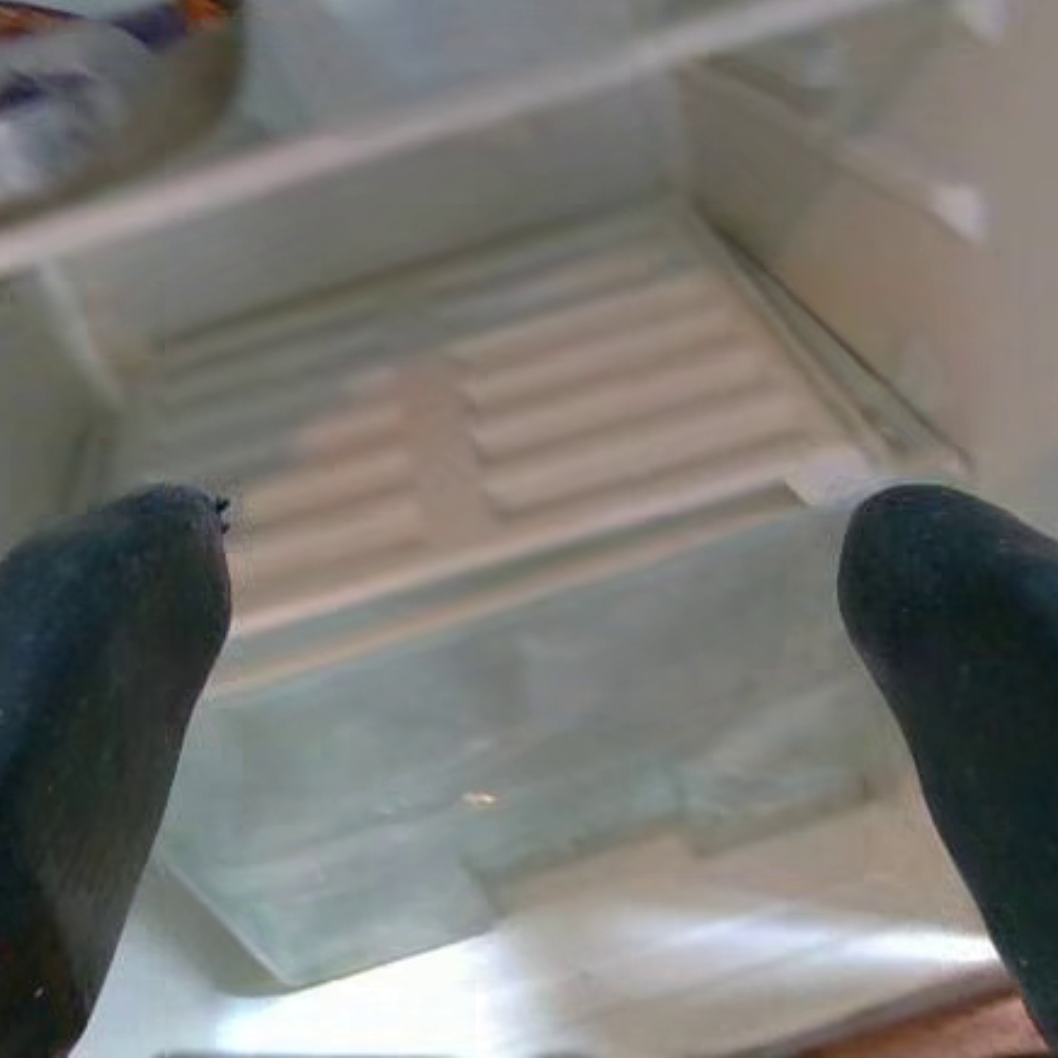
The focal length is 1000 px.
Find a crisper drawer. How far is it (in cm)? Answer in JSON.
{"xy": [542, 476], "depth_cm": 38.6}
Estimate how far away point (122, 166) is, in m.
0.277
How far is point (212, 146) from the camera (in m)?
0.277
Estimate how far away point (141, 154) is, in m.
0.279
